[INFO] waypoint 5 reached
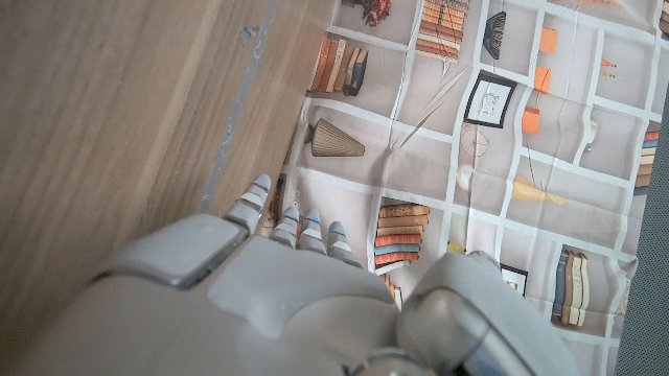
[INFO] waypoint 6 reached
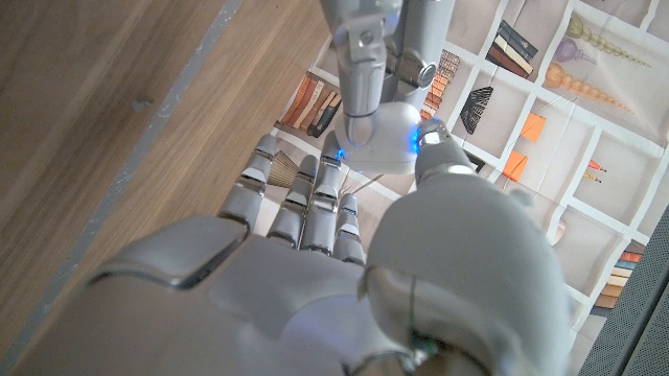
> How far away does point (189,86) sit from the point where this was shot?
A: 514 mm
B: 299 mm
B
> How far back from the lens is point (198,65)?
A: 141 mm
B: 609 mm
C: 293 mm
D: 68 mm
C
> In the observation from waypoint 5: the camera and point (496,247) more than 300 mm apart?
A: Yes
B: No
A
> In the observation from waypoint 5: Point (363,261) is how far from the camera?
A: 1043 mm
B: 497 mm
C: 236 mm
B
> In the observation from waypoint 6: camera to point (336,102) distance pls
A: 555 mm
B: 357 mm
A
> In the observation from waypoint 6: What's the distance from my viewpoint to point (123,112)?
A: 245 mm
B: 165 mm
A
